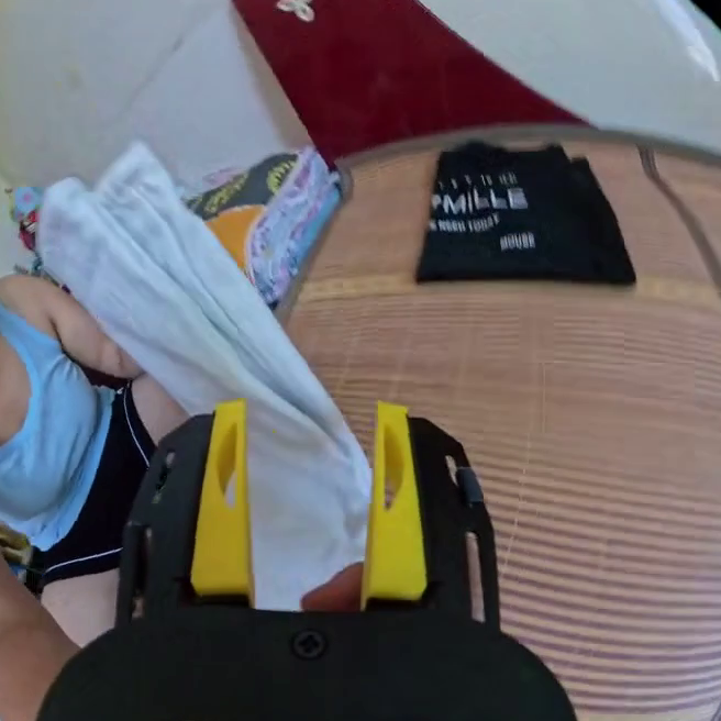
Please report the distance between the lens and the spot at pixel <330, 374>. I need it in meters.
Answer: Around 0.510 meters.
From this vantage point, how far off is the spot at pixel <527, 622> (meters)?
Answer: Roughly 0.200 meters.
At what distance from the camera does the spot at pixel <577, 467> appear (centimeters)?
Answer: I'd say 28.0 centimeters.
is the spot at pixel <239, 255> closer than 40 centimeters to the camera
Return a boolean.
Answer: False
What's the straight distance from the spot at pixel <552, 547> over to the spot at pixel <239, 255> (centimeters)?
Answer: About 75.1 centimeters apart.
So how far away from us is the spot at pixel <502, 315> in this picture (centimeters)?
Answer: It's roughly 45.2 centimeters from the lens.
